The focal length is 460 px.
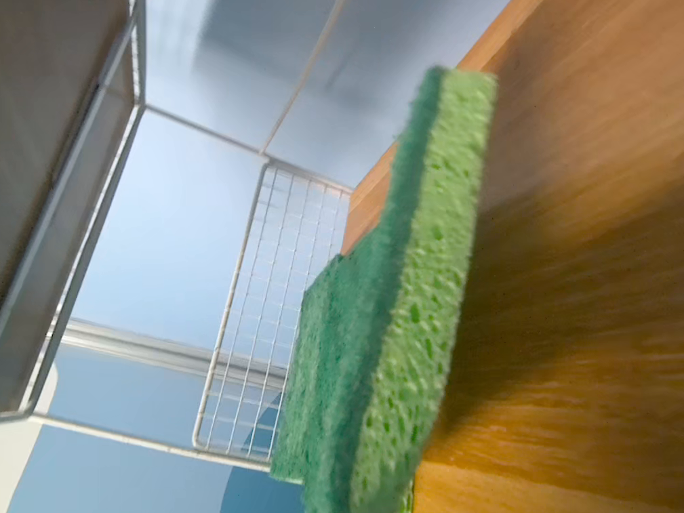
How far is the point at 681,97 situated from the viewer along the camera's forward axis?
0.319 feet

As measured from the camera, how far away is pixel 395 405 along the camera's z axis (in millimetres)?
89

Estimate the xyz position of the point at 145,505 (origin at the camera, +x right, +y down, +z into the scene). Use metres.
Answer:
(-0.316, 0.374, 0.706)

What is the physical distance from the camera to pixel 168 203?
0.498m

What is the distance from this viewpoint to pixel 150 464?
736 millimetres

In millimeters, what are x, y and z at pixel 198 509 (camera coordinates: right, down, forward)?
(-238, 394, 732)

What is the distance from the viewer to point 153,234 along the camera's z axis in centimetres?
55.4

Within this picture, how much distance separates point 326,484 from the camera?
83 mm

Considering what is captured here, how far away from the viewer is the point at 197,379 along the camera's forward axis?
82.6cm

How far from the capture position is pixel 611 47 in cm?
11.7

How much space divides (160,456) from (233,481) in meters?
0.130

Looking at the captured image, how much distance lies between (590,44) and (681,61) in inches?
1.13

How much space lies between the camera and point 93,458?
2.327 ft

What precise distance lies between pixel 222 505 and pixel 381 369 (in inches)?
30.88

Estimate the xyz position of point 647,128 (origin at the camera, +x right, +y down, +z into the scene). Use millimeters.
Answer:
(67, -26, 103)
